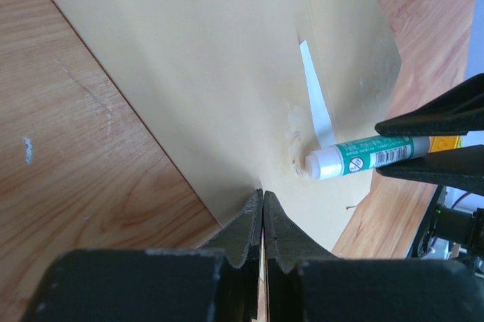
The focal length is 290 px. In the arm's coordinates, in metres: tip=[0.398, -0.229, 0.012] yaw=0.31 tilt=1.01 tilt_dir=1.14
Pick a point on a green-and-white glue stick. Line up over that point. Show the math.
Green-and-white glue stick: at (351, 157)
Spot straight below the gripper: (255, 195)
Error right in the image ≈ 0.050 m
Error up in the image ≈ 0.018 m
Image right, in the arm's axes = (cos(yaw), sin(yaw)) = (cos(0.31), sin(0.31)) = (0.952, 0.305)
Image up, in the arm's axes = (-sin(yaw), cos(yaw)) = (-0.305, 0.952)
Move = error right × image right + error up × image up = 0.050 × (0.952, 0.305) + 0.018 × (-0.305, 0.952) = (0.042, 0.032) m
Goal = tip + move = (0.398, -0.229) + (0.042, 0.032) = (0.440, -0.197) m
Length of the move = √(0.042² + 0.032²) = 0.053 m
Lined up before moving (within 0.02 m)? 0.053 ≥ 0.02, so no
